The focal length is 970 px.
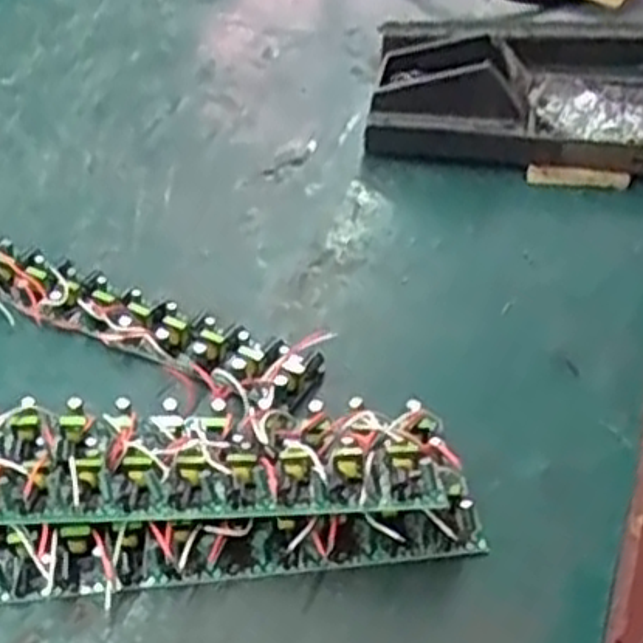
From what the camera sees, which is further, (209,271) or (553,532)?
(209,271)

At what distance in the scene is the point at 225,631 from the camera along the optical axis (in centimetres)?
34.4

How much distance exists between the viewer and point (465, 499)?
0.382m

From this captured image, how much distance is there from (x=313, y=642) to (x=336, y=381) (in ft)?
0.443

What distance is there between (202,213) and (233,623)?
0.872 feet

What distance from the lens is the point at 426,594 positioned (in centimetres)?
36.6

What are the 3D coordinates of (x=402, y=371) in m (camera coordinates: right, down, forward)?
(0.036, 0.024, 0.451)

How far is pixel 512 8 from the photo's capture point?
73.9 centimetres

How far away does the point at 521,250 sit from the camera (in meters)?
0.523

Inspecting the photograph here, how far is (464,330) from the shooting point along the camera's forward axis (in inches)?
18.84

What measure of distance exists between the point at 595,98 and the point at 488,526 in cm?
31.4

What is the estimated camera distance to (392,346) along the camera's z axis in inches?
18.31

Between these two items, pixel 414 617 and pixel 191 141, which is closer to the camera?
pixel 414 617

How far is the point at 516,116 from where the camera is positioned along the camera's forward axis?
586 millimetres

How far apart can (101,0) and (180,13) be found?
66 millimetres

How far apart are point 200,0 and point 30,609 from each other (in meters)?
0.527

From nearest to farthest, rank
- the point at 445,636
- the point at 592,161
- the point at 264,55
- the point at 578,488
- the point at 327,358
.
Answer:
the point at 445,636 → the point at 578,488 → the point at 327,358 → the point at 592,161 → the point at 264,55

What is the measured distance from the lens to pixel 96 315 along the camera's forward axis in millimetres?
459

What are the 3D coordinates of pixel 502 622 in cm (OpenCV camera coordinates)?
(6.7, 11.2, 36.0)

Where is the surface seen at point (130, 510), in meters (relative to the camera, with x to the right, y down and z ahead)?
(-0.072, 0.072, 0.359)

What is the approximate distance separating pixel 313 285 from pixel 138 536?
0.183 meters

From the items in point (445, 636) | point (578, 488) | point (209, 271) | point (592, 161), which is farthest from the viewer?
point (592, 161)

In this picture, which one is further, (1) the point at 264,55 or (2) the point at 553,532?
(1) the point at 264,55
